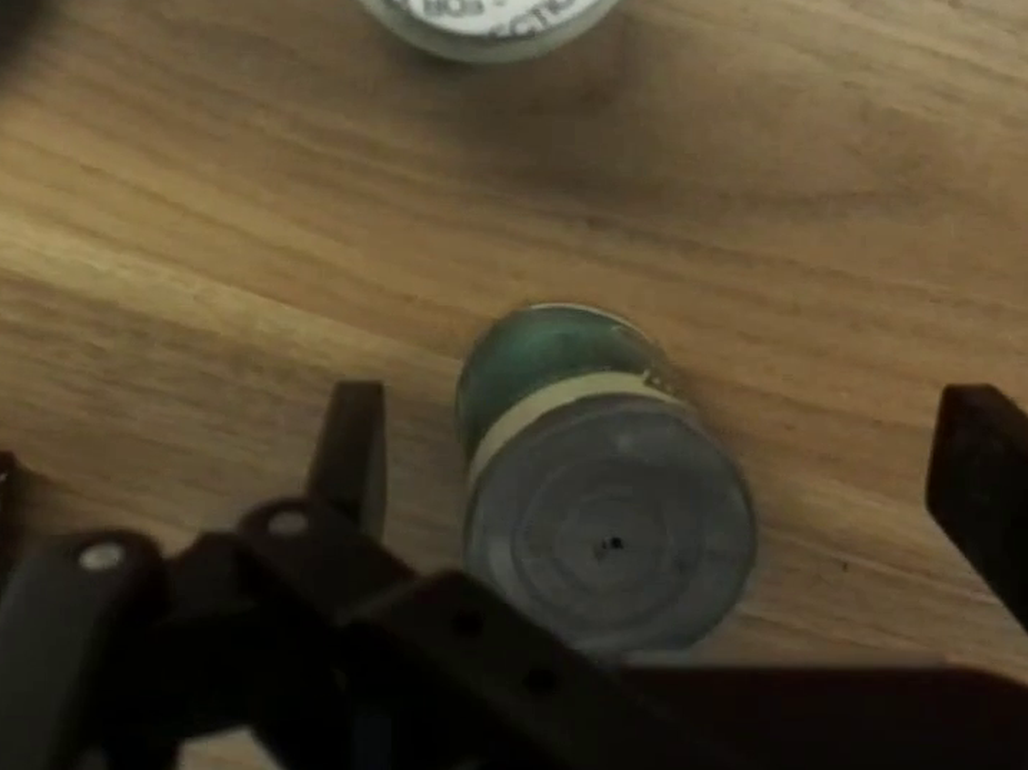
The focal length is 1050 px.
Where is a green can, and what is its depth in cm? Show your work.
Pixel: (610, 502)
Edge pixels: (469, 486), (738, 470)
Apparent size = sqrt((738 - 469)^2 + (486 - 470)^2) = 269 px
Real size ≈ 4.1 cm
Distance = focal length * real size / apparent size = 1050 * 4.1 / 269 = 16.0 cm
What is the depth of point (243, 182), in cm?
21.0
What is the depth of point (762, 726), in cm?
8.8
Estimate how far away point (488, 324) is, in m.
0.218
